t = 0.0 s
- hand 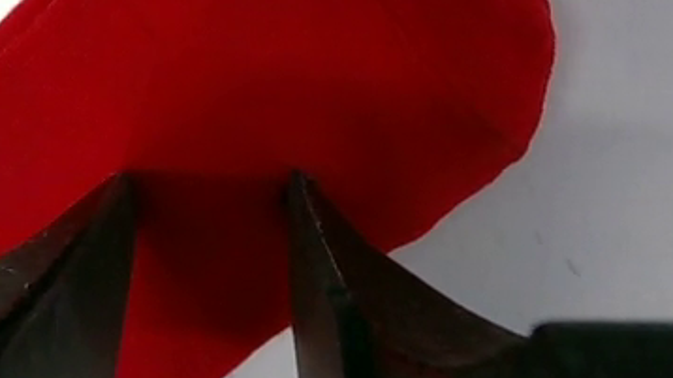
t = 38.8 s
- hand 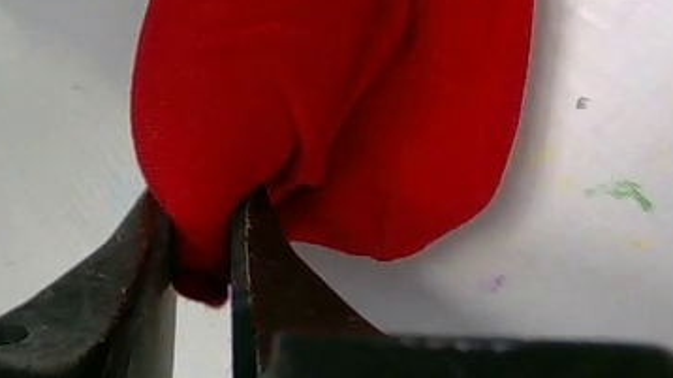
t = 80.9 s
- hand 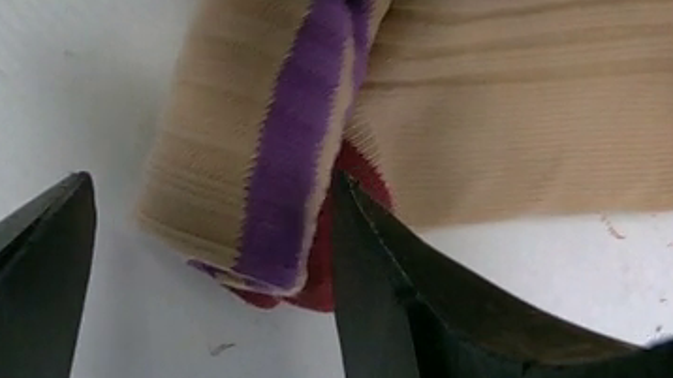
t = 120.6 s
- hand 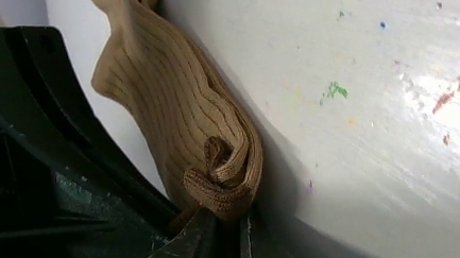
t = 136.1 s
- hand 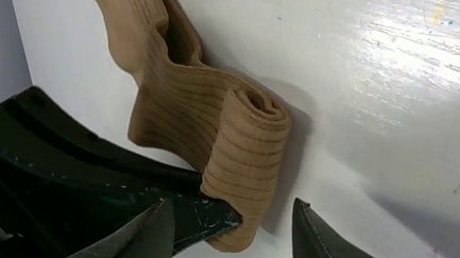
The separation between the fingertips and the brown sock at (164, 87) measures 9.6 cm.
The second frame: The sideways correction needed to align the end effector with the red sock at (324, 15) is 2.0 cm right.
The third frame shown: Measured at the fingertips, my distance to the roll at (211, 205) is 0.8 cm.
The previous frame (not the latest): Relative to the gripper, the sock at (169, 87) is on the left.
